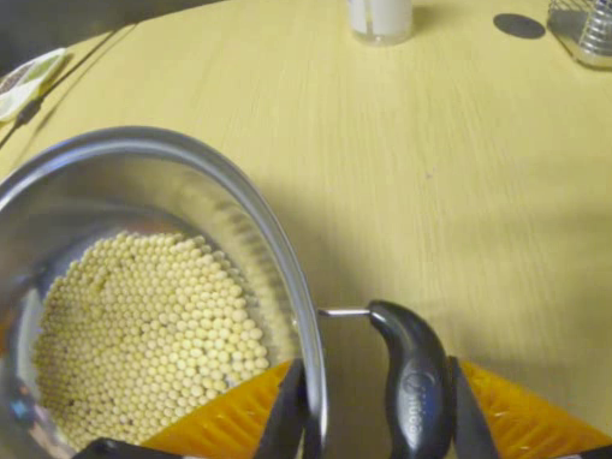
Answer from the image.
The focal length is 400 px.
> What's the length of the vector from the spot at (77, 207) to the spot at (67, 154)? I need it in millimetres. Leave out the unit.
43
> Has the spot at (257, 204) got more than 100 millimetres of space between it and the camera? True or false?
true
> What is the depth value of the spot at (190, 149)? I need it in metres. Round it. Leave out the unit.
0.17
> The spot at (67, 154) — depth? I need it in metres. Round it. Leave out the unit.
0.19
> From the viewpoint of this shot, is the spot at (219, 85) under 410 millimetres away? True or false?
true
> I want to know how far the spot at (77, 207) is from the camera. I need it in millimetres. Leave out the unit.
220
